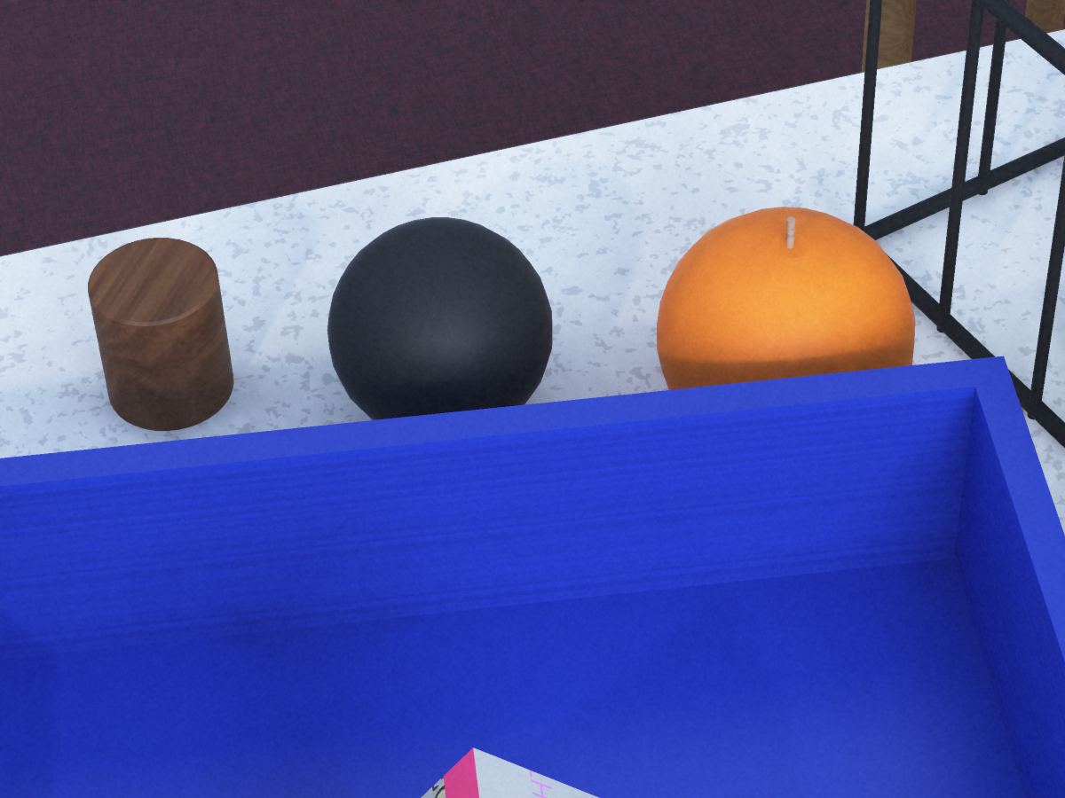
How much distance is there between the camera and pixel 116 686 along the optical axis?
2.555 ft

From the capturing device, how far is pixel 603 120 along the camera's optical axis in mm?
2077

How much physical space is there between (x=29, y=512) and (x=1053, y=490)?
0.307 metres

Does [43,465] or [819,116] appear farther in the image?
[819,116]

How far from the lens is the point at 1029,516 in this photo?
718mm

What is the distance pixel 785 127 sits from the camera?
37.41 inches

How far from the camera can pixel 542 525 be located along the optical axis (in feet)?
2.536

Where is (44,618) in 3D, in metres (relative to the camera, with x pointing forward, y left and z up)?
(0.777, 0.139, -0.063)

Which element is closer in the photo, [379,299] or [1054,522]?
[1054,522]

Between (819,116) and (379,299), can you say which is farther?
(819,116)

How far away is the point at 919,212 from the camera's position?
0.908 metres

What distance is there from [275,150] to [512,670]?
132.5 centimetres

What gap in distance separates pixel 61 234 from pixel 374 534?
128.1cm

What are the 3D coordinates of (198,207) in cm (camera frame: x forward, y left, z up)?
(202.0, 24.8, 14.3)

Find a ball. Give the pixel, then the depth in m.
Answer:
(439,322), 0.799 m

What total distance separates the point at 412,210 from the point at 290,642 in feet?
0.636

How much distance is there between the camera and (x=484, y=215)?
36.29 inches

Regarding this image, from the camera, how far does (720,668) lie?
77.7cm
